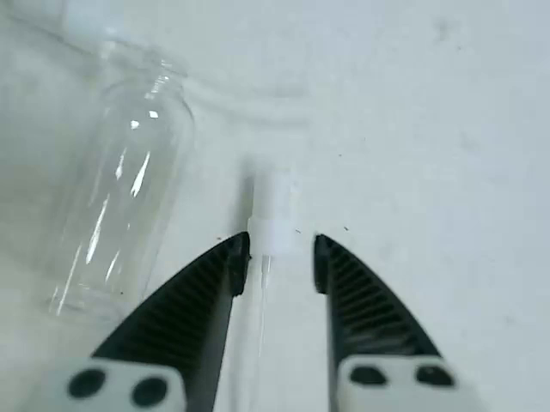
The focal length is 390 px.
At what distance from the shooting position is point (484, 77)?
254 mm

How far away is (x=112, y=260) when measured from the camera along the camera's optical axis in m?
0.19

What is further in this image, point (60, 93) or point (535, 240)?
point (535, 240)

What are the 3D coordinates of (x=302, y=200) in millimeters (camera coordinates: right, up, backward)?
(10, 3, -215)

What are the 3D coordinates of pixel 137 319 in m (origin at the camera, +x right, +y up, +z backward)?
(-0.036, -0.027, -0.094)

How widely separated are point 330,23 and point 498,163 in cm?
14.0

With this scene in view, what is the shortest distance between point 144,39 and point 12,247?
11.8 centimetres

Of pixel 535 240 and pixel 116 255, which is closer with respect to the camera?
pixel 116 255

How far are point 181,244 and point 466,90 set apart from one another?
200 millimetres

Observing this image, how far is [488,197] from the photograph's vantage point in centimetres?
25.0

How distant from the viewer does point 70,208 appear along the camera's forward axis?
0.18 metres

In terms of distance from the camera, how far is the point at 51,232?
0.18 m

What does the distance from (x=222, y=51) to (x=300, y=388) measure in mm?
187

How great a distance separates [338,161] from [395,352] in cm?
15.0

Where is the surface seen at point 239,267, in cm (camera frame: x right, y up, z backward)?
(-1.5, -2.0, -12.7)

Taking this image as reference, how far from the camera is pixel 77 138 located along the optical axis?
186mm

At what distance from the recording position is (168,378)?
2.95 inches

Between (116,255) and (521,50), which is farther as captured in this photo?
(521,50)

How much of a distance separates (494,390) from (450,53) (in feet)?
0.71

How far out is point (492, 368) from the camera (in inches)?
9.70

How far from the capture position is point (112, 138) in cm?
19.0
